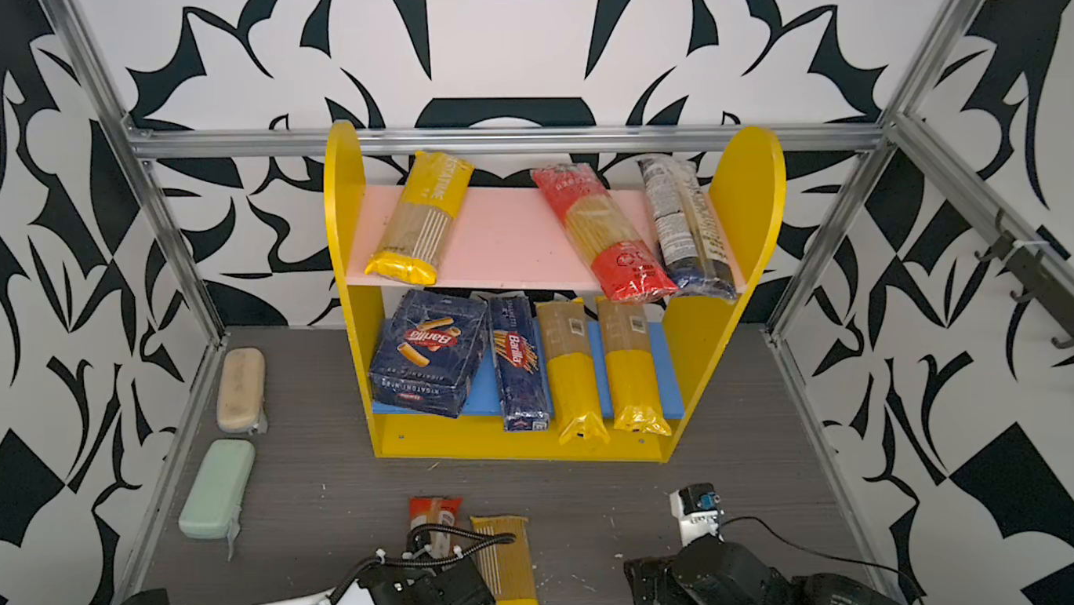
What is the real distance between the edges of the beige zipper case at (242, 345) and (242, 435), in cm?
18.1
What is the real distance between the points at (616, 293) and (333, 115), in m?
0.567
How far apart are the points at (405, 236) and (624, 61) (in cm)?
45.2
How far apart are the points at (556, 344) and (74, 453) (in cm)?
74.2
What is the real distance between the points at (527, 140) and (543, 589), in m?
0.694
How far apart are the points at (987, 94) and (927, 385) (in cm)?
39.5
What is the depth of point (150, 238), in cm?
106.1
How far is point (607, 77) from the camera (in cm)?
88.9
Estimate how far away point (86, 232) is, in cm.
88.0
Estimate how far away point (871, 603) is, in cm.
48.9
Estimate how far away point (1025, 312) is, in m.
0.727
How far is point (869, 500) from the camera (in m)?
1.014
